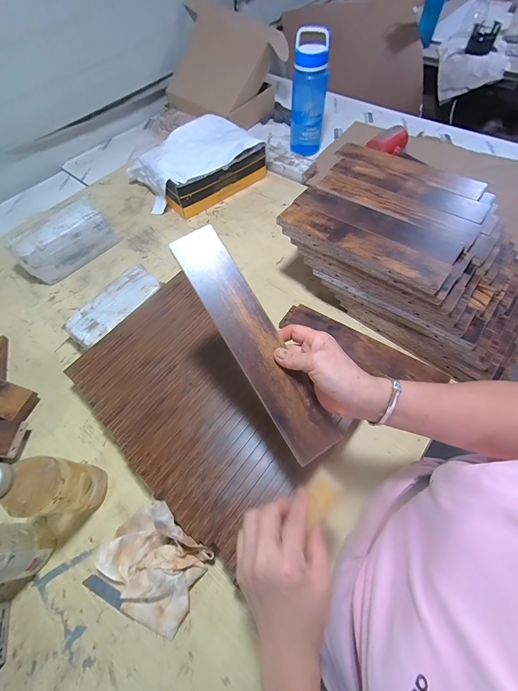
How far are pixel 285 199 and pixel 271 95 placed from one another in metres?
0.578

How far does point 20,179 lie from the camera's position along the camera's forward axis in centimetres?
97.3

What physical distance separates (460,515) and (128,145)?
1.430 meters

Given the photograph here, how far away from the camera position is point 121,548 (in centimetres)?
43.1

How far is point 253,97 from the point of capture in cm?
105.2

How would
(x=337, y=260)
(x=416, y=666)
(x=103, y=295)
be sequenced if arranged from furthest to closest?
(x=103, y=295) → (x=337, y=260) → (x=416, y=666)

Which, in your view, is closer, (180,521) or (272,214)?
(180,521)

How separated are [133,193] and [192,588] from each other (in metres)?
1.009

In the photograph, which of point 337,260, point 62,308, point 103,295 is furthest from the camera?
point 62,308

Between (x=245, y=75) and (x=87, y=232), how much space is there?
0.845 meters

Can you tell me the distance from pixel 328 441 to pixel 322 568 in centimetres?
12.3

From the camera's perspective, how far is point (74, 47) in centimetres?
97.2

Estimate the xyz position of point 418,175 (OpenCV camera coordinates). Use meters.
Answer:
(0.327, -0.347, 0.592)

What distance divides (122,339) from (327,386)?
0.428 meters

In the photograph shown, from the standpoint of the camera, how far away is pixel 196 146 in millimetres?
842

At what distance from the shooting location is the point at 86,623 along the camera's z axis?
405 mm

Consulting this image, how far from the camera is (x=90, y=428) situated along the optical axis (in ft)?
1.786

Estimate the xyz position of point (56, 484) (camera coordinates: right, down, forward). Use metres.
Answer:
(-0.258, 0.177, 0.368)

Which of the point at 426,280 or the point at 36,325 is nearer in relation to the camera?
the point at 426,280

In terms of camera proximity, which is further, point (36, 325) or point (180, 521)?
point (36, 325)

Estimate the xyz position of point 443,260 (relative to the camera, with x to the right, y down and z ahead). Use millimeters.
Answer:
(307, -141, 481)

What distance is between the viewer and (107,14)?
38.70 inches

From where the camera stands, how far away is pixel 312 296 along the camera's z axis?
0.664m
